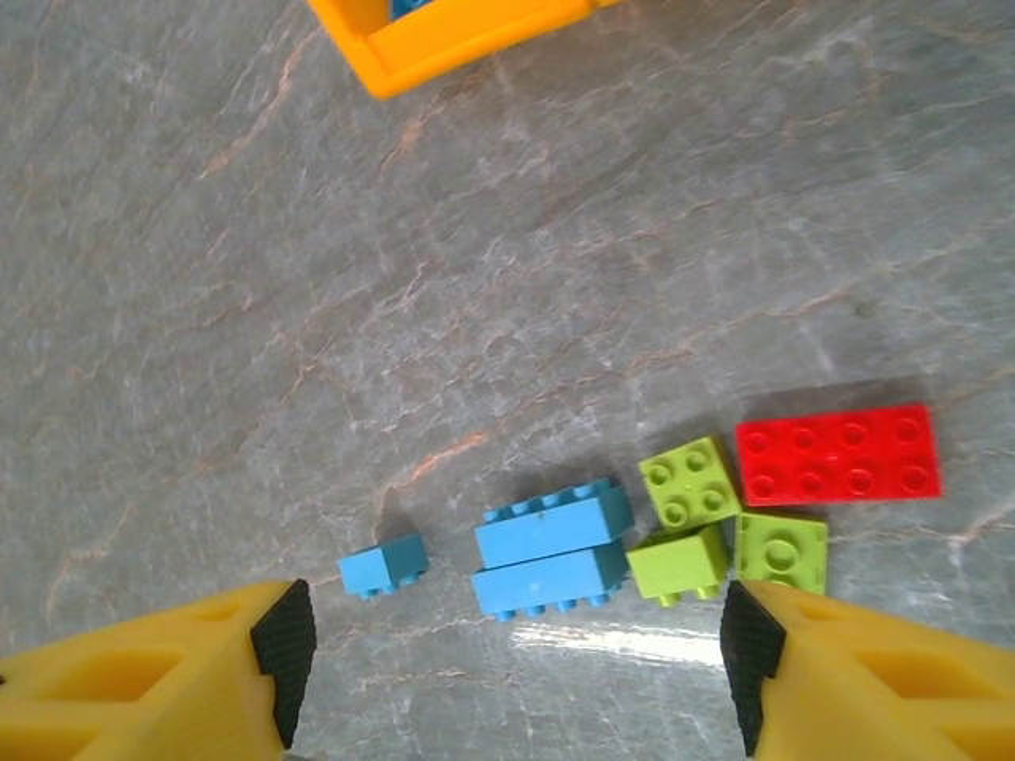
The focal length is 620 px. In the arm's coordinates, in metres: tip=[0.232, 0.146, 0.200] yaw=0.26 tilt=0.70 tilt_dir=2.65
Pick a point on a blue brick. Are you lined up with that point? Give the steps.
Blue brick: pixel (582, 574)
Where the gripper would land if lowered vertically: (743, 468)
Offset right in the image ≈ -0.060 m
Offset up in the image ≈ -0.047 m
Image right, in the arm's axes = (cos(yaw), sin(yaw)) = (cos(0.26), sin(0.26)) = (0.966, 0.257)
Image up, in the arm's axes = (-sin(yaw), cos(yaw)) = (-0.257, 0.966)
Move = offset right × image right + offset up × image up = -0.060 × (0.966, 0.257) + (-0.047) × (-0.257, 0.966) = (-0.046, -0.061) m
Goal = tip + move = (0.232, 0.146) + (-0.046, -0.061) = (0.186, 0.085) m
Distance to move = √((-0.046)² + (-0.061)²) = 0.076 m
Lined up (within 0.02 m)? 0.076 ≥ 0.02, so no
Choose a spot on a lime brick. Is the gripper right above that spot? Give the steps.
Lime brick: pixel (692, 492)
Where the gripper would land if lowered vertically: (743, 468)
Offset right in the image ≈ -0.018 m
Offset up in the image ≈ -0.011 m
Image right, in the arm's axes = (cos(yaw), sin(yaw)) = (cos(0.26), sin(0.26)) = (0.966, 0.257)
Image up, in the arm's axes = (-sin(yaw), cos(yaw)) = (-0.257, 0.966)
Move = offset right × image right + offset up × image up = -0.018 × (0.966, 0.257) + (-0.011) × (-0.257, 0.966) = (-0.015, -0.015) m
Goal = tip + move = (0.232, 0.146) + (-0.015, -0.015) = (0.217, 0.131) m
Distance to move = √((-0.015)² + (-0.015)²) = 0.021 m
Lined up (within 0.02 m)? 0.021 ≥ 0.02, so no
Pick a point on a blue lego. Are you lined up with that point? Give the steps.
Blue lego: pixel (386, 566)
Where the gripper would land if lowered vertically: (743, 468)
Offset right in the image ≈ -0.167 m
Offset up in the image ≈ -0.060 m
Image right, in the arm's axes = (cos(yaw), sin(yaw)) = (cos(0.26), sin(0.26)) = (0.966, 0.257)
Image up, in the arm's axes = (-sin(yaw), cos(yaw)) = (-0.257, 0.966)
Move = offset right × image right + offset up × image up = -0.167 × (0.966, 0.257) + (-0.060) × (-0.257, 0.966) = (-0.146, -0.101) m
Goal = tip + move = (0.232, 0.146) + (-0.146, -0.101) = (0.086, 0.045) m
Distance to move = √((-0.146)² + (-0.101)²) = 0.178 m
Lined up (within 0.02 m)? 0.178 ≥ 0.02, so no
